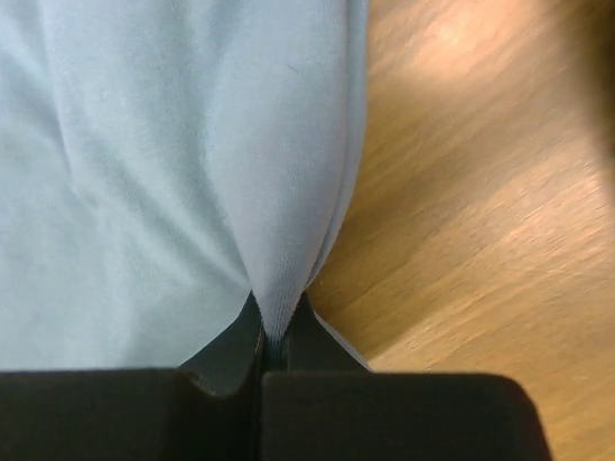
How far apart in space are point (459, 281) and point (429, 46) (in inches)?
3.59

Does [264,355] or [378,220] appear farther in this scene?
[378,220]

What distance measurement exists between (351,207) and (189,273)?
7.3cm

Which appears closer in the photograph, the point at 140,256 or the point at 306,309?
the point at 306,309

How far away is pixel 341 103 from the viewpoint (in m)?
0.154

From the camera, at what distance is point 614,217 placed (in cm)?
16.2

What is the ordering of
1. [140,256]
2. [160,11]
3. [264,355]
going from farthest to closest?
[140,256] > [160,11] > [264,355]

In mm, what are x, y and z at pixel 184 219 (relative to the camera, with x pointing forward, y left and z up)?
(177, 50, 4)

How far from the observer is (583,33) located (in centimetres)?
14.9

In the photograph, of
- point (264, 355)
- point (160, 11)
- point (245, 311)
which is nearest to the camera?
point (264, 355)

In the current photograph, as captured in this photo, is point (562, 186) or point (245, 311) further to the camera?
point (562, 186)

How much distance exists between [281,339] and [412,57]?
11.7 cm

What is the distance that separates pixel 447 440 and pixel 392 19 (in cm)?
15.8

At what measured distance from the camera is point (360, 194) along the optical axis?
0.582 ft

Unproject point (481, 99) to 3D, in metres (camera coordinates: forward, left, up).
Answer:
(0.160, -0.063, 0.048)

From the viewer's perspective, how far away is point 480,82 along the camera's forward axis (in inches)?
6.26

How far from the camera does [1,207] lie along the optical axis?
0.627 feet

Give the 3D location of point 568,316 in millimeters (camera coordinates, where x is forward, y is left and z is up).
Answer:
(174, -104, -34)

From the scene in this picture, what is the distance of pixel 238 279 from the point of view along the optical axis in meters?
0.181

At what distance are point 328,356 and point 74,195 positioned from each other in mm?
149

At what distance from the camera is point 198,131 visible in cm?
17.0

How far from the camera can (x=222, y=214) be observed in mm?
173

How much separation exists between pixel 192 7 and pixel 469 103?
0.107 metres
